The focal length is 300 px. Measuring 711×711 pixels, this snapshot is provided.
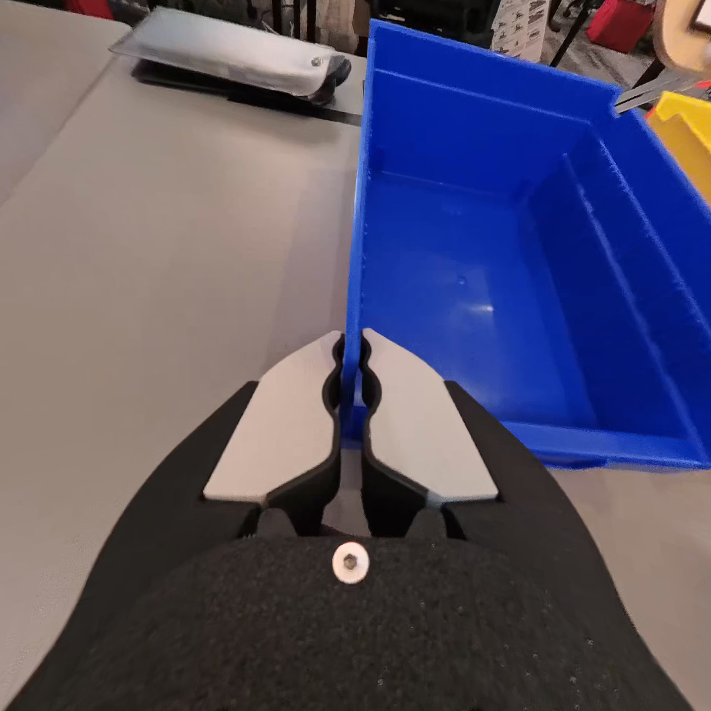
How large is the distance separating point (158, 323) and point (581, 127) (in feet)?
1.236

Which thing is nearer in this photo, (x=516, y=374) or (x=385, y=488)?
(x=385, y=488)

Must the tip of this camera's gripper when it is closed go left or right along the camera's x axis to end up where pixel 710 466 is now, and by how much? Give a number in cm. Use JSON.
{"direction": "right", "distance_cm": 18.4}

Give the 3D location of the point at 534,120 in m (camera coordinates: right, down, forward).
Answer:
(0.156, -0.205, 0.260)

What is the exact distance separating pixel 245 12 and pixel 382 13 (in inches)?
54.44

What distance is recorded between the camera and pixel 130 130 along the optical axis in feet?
0.893

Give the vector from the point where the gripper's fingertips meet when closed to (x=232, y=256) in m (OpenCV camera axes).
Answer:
(-0.094, -0.067, 0.086)

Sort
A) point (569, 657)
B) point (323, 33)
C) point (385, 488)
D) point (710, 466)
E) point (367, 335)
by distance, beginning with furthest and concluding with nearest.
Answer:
point (323, 33)
point (710, 466)
point (367, 335)
point (385, 488)
point (569, 657)

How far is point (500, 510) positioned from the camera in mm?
61

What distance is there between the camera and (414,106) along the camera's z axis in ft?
0.846

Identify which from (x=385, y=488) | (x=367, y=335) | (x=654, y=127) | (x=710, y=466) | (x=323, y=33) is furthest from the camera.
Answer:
(x=323, y=33)

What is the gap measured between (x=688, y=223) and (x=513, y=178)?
16.3 cm

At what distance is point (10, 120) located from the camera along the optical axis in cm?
28.0

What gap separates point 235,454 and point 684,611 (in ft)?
0.889

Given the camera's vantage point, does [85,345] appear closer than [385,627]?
No

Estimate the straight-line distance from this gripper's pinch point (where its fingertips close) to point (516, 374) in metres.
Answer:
0.147

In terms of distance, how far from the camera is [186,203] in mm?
246

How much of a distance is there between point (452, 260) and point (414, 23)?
157.4 centimetres

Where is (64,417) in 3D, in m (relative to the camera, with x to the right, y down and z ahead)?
(-0.158, 0.034, 0.163)

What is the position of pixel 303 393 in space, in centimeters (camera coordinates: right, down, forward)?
(-1.6, 1.1, 9.0)

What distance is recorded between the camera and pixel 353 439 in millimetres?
148

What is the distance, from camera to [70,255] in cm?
20.6

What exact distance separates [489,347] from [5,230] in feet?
1.170

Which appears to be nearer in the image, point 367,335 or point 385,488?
point 385,488

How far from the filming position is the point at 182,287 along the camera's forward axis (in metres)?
0.210

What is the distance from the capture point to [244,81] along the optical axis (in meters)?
0.298

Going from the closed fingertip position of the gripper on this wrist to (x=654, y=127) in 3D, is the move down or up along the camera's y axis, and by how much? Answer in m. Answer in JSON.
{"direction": "up", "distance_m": 0.191}
